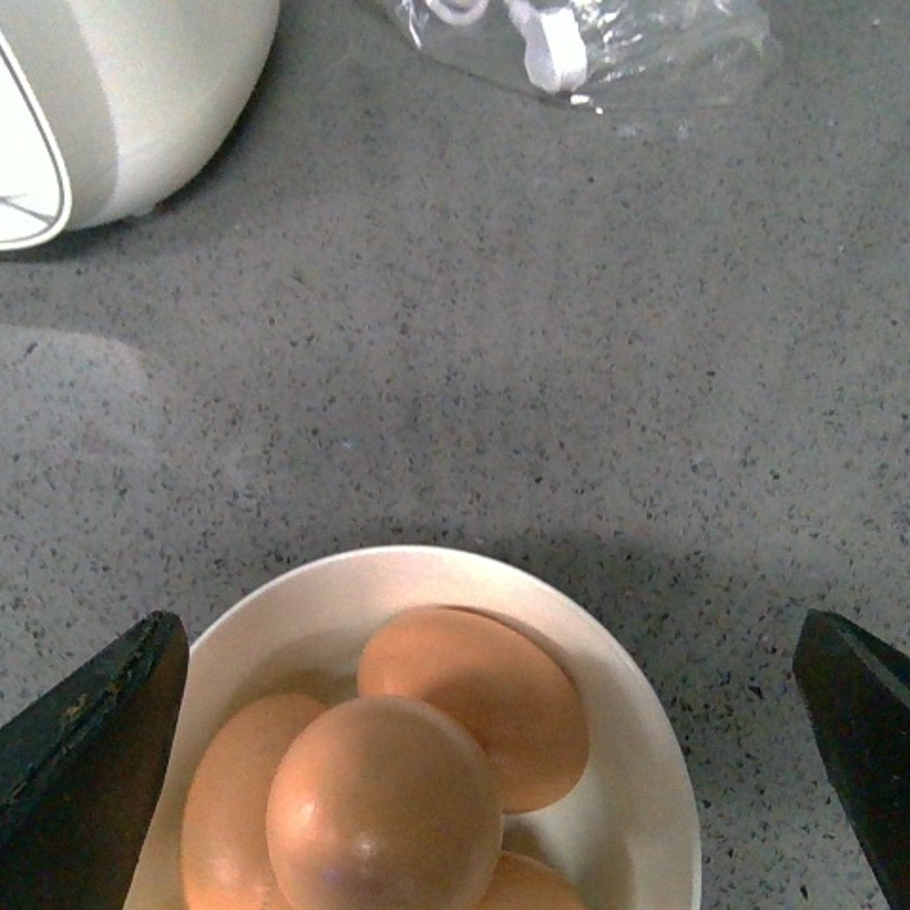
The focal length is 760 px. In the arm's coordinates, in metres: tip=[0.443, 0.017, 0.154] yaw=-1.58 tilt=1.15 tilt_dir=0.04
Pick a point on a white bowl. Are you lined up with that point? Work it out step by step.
White bowl: pixel (641, 721)
Going straight down, the gripper lands at: (483, 730)
Gap right in the image ≈ 0.032 m
Gap up in the image ≈ 0.008 m
Image right, in the arm's axes = (cos(yaw), sin(yaw)) = (cos(-1.58), sin(-1.58)) = (-0.009, -1.000)
Image up, in the arm's axes = (-sin(yaw), cos(yaw)) = (1.000, -0.009)
Move = gap right × image right + gap up × image up = 0.032 × (-0.009, -1.000) + 0.008 × (1.000, -0.009) = (0.008, -0.032) m
Goal = tip + move = (0.443, 0.017) + (0.008, -0.032) = (0.451, -0.015) m
Length of the move = √(0.008² + (-0.032)²) = 0.033 m
Lined up (within 0.02 m)? 0.033 ≥ 0.02, so no
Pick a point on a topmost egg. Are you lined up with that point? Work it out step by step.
Topmost egg: pixel (380, 806)
Going straight down, the gripper lands at: (483, 730)
Gap right in the image ≈ -0.017 m
Gap up in the image ≈ -0.015 m
Image right, in the arm's axes = (cos(yaw), sin(yaw)) = (cos(-1.58), sin(-1.58)) = (-0.009, -1.000)
Image up, in the arm's axes = (-sin(yaw), cos(yaw)) = (1.000, -0.009)
Move = gap right × image right + gap up × image up = -0.017 × (-0.009, -1.000) + (-0.015) × (1.000, -0.009) = (-0.015, 0.017) m
Goal = tip + move = (0.443, 0.017) + (-0.015, 0.017) = (0.428, 0.034) m
Length of the move = √((-0.015)² + 0.017²) = 0.023 m
Lined up (within 0.02 m)? 0.023 ≥ 0.02, so no
